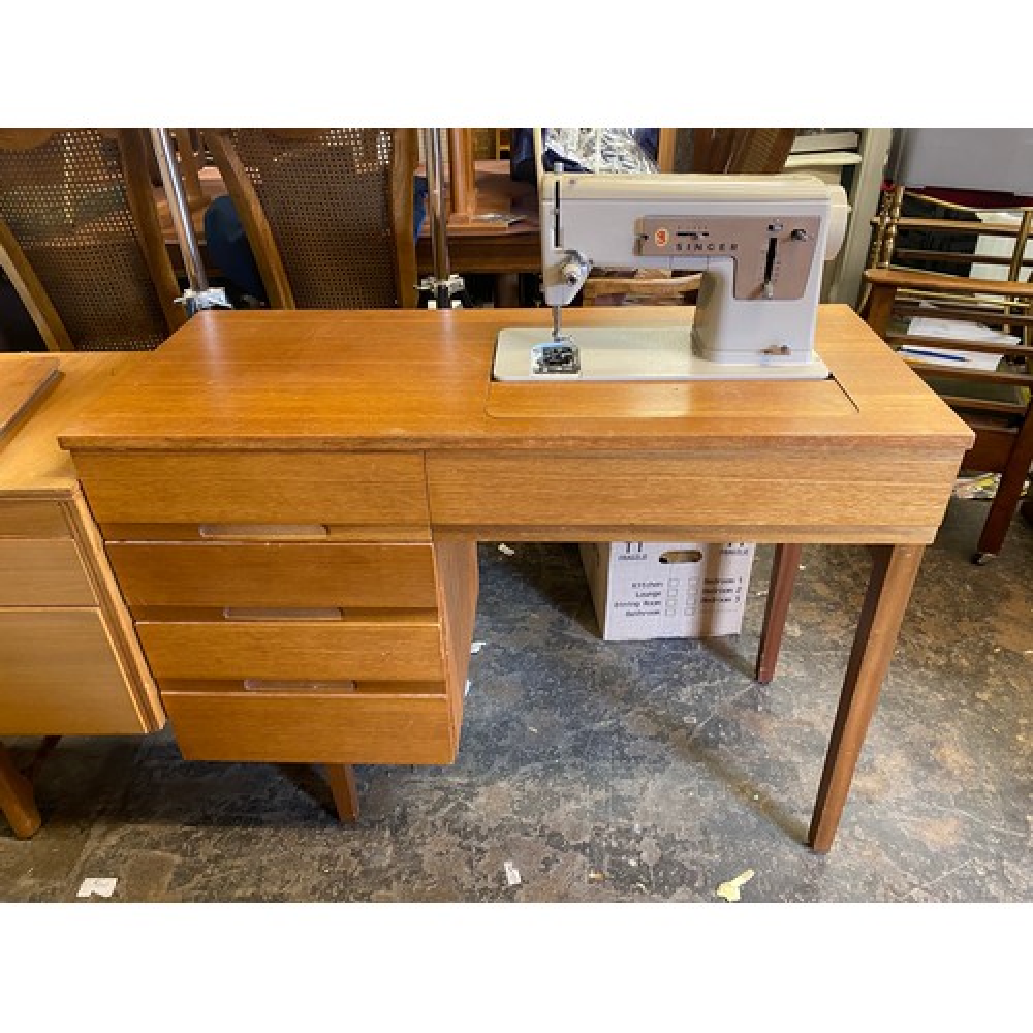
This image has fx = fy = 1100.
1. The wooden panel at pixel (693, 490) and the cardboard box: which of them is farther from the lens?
the cardboard box
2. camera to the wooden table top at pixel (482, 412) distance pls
1.21 metres
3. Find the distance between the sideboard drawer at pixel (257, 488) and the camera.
1.21 metres
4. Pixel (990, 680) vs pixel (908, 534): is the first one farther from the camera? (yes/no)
yes
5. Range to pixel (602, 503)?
1.21 metres
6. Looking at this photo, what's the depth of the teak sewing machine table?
1.19 metres
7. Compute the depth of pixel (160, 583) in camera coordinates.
1.29 metres
